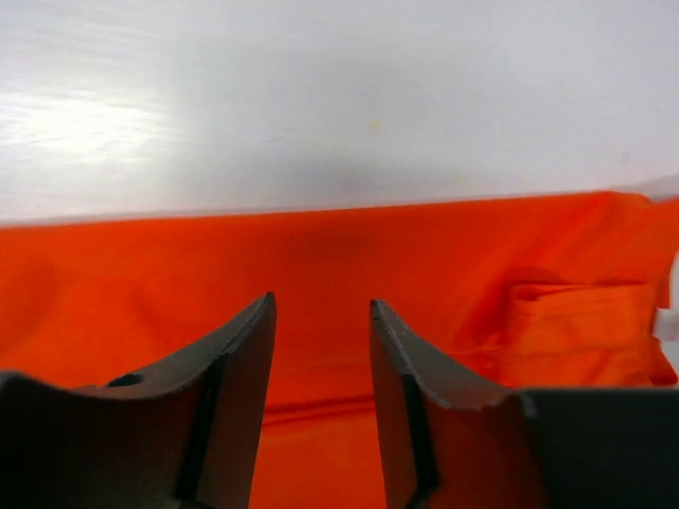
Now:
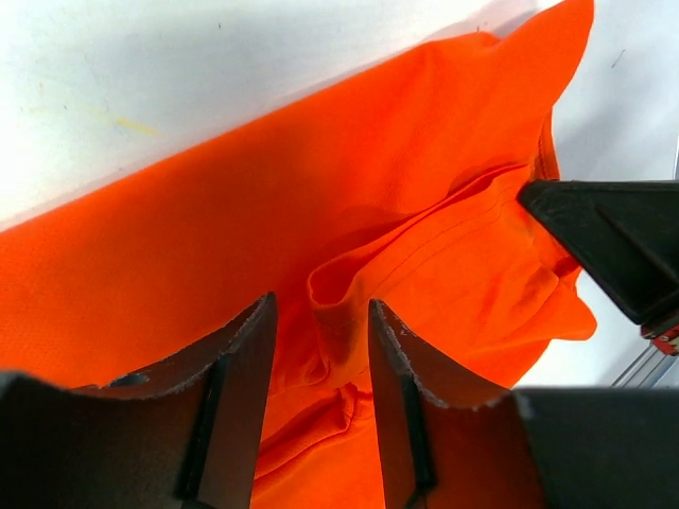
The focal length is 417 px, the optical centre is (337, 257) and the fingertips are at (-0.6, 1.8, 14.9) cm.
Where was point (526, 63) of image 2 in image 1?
[667, 220]
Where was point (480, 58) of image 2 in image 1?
[637, 208]
